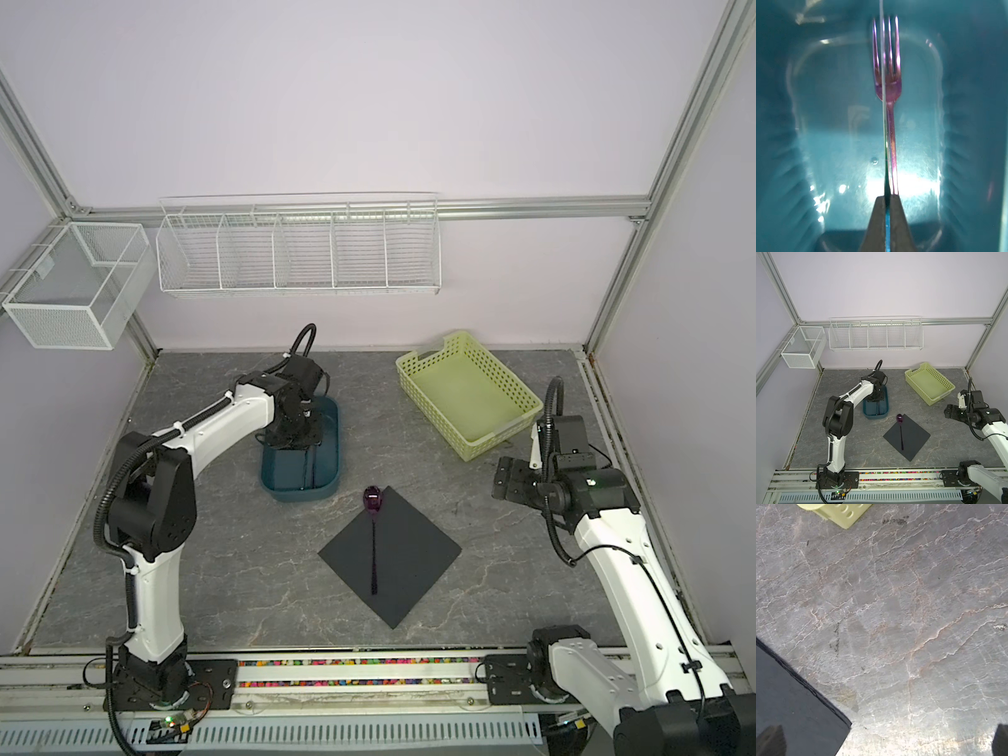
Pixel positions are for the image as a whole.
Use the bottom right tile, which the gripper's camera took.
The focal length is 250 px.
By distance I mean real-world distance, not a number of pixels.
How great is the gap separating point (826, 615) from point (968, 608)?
149mm

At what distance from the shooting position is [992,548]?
232 millimetres

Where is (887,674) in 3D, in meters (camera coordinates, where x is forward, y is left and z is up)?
(0.265, -0.007, -0.041)

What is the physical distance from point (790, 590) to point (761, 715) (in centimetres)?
13.7

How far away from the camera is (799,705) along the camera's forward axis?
29.0cm

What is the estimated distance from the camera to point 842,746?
11.10 inches

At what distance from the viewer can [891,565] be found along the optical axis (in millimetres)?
257

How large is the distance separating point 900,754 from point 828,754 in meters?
0.08

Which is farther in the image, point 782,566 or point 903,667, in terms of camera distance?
point 782,566

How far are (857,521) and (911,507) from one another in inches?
2.37

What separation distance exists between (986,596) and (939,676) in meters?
0.09

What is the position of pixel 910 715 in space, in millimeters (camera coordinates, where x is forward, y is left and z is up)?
(262, -29, -78)

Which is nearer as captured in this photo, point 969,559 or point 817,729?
point 969,559

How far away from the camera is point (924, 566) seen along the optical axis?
0.816ft

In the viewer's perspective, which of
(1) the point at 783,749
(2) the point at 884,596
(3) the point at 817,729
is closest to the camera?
(1) the point at 783,749

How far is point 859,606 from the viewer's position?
0.27 meters

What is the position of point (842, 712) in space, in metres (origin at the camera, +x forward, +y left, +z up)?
(0.280, 0.041, -0.079)

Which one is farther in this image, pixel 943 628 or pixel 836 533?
pixel 836 533

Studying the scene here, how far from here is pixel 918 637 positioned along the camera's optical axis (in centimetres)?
25.5

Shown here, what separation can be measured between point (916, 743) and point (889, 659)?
0.263 ft

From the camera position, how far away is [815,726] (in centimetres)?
28.7

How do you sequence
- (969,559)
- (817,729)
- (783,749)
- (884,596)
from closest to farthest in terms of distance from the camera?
(783,749), (969,559), (884,596), (817,729)

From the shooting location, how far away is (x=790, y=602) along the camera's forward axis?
0.945 feet
